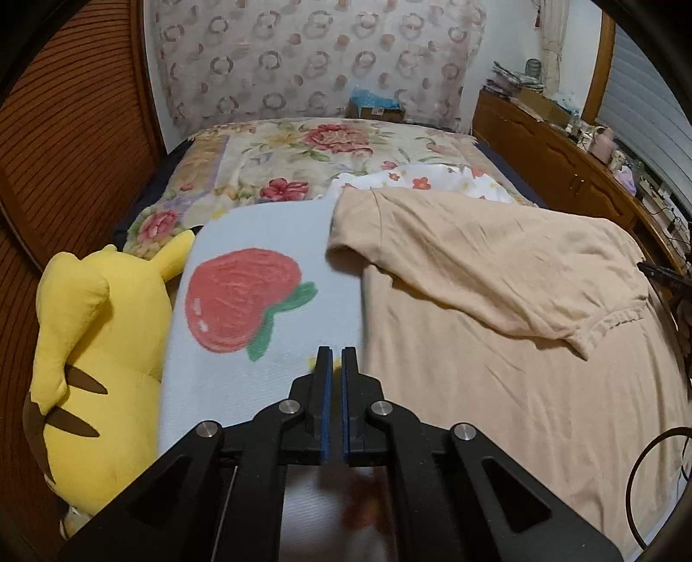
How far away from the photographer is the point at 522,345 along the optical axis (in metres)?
0.133

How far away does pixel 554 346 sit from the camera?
0.134 m

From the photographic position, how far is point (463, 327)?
0.458ft

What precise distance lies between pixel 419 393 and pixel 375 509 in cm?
5.9

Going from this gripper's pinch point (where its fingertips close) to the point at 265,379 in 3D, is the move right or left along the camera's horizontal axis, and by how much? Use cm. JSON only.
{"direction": "left", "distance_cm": 3.5}

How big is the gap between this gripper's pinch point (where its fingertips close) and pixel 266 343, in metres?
0.038

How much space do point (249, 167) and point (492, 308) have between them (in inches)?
31.46

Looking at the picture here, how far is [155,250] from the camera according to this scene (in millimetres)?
432

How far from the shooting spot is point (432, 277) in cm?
15.8

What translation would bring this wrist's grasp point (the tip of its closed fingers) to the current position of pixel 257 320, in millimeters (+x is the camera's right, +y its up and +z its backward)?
(-44, 19, -9)

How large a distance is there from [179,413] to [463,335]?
0.513 ft

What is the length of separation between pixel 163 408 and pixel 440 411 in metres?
0.137

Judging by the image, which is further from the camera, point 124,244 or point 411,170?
point 411,170

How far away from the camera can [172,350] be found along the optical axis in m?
0.125

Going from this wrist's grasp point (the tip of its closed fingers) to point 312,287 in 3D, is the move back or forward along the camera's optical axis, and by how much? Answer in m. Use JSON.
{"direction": "forward", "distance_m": 0.023}

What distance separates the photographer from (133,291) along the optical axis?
0.282m

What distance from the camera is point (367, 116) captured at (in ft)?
4.602

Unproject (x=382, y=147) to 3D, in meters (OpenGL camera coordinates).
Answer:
(0.164, 0.539, -0.886)

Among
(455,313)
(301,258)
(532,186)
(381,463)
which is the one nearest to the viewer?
(381,463)

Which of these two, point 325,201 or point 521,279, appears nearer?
point 521,279

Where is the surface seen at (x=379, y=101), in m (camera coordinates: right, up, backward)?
(0.273, 1.255, -1.427)

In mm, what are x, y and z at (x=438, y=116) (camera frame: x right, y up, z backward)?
(758, 1315, -1592)

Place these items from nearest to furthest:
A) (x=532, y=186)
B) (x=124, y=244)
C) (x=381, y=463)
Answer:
(x=381, y=463) < (x=124, y=244) < (x=532, y=186)

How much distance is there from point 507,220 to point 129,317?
441 millimetres

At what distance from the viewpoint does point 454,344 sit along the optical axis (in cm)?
13.2

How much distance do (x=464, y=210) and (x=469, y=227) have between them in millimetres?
23

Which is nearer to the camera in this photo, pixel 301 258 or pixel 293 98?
pixel 301 258
